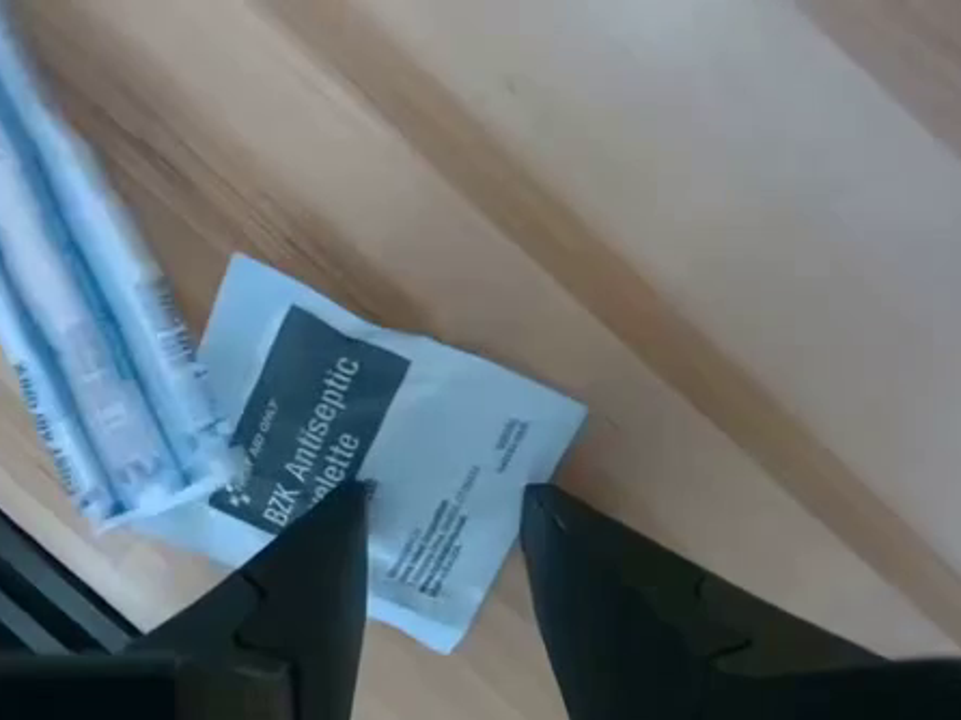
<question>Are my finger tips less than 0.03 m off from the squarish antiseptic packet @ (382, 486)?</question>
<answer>yes</answer>
